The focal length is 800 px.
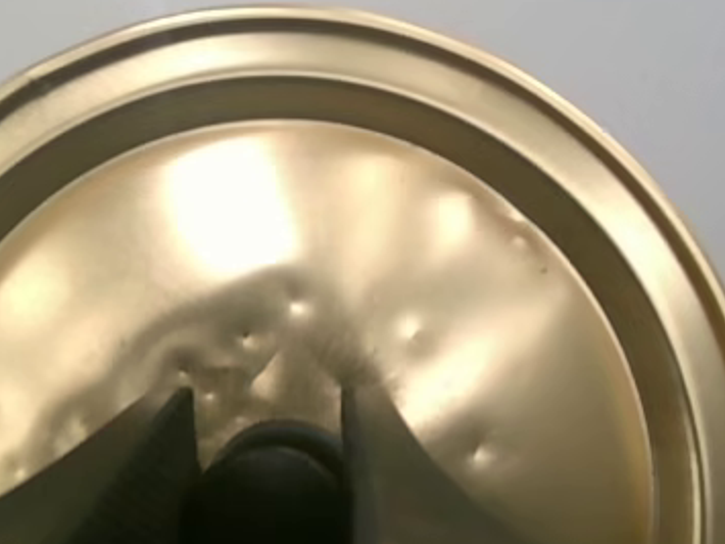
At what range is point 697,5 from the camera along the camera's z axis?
0.896 feet

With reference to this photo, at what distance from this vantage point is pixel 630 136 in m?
0.26

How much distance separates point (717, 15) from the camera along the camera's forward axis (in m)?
0.27

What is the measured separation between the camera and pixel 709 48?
27.1cm

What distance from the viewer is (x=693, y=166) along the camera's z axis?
263mm

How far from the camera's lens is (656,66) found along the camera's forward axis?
0.27 m

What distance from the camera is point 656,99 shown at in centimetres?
26.7

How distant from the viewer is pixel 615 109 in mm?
265

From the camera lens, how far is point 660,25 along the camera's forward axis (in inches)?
10.68
